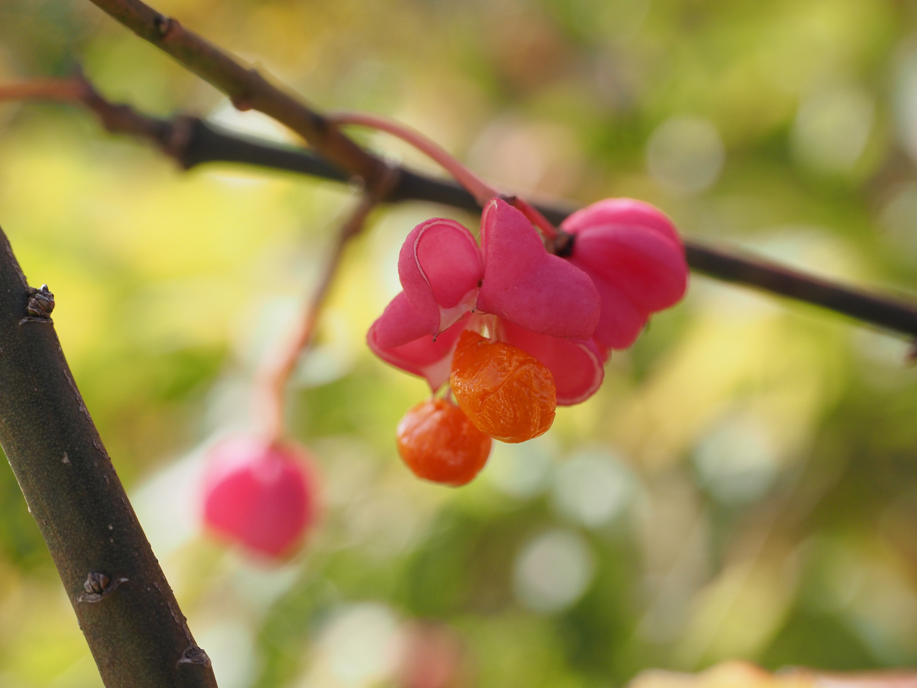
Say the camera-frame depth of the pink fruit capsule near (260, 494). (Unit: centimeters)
10.6 centimetres

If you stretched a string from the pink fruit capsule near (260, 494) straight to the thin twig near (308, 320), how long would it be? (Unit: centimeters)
2.3 centimetres

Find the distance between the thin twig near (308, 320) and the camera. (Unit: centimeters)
9.1 centimetres

